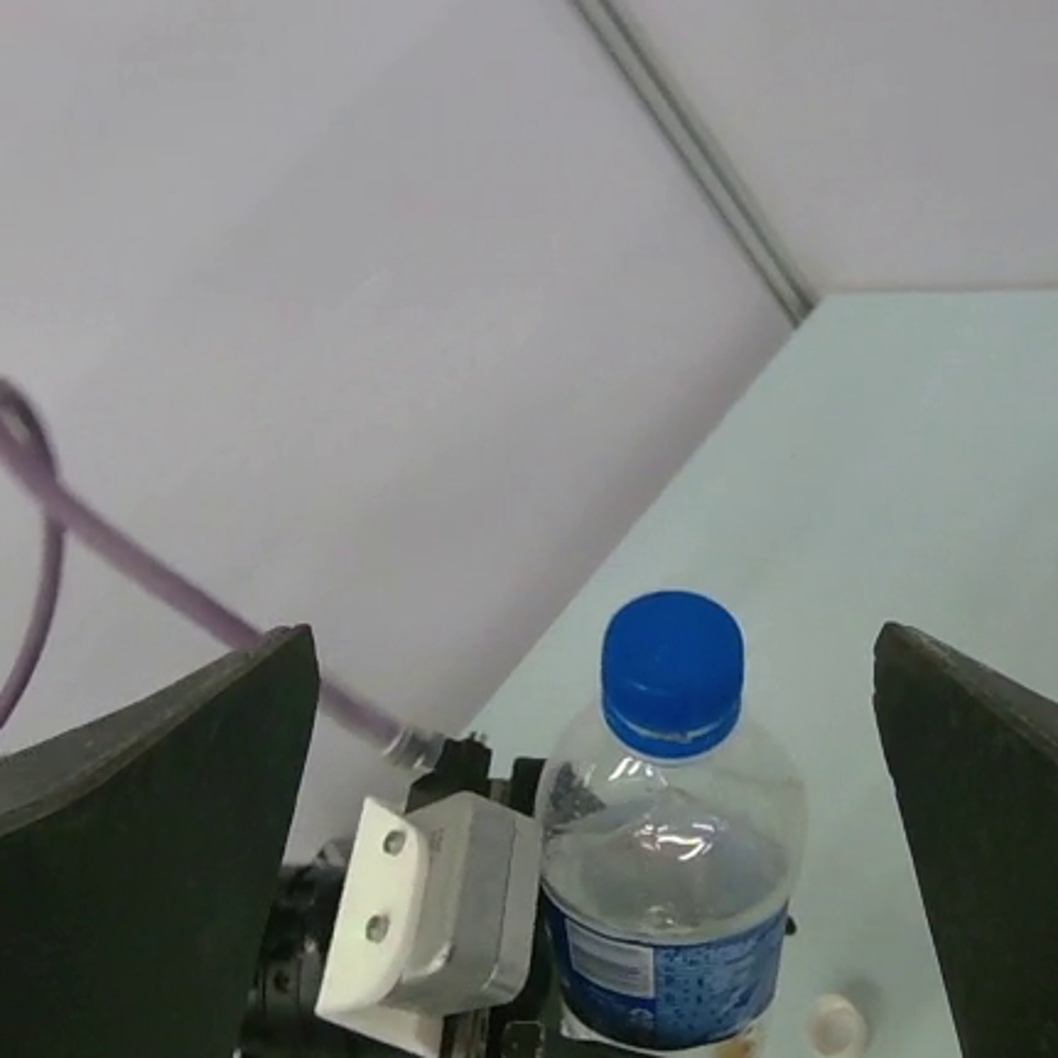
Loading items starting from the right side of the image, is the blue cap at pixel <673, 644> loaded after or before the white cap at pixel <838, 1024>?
after
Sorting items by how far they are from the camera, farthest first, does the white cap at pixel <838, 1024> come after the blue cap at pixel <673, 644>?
no
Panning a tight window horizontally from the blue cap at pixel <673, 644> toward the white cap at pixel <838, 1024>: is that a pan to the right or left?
right
